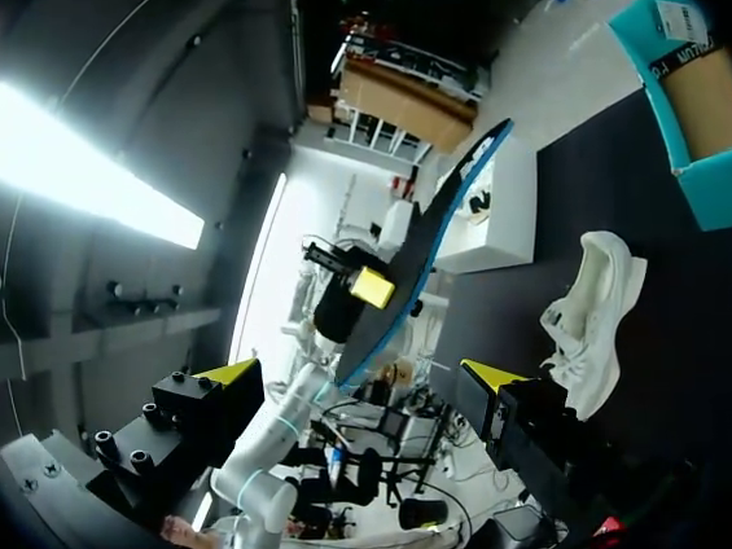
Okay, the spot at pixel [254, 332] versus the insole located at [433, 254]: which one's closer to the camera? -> The insole located at [433, 254]
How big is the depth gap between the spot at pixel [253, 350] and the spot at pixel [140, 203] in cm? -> 81 centimeters
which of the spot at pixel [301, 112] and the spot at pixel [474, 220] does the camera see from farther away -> The spot at pixel [301, 112]
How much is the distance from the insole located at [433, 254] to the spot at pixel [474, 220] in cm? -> 73 centimeters
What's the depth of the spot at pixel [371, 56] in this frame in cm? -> 253 centimeters
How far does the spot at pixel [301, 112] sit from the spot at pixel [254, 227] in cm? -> 242 centimeters
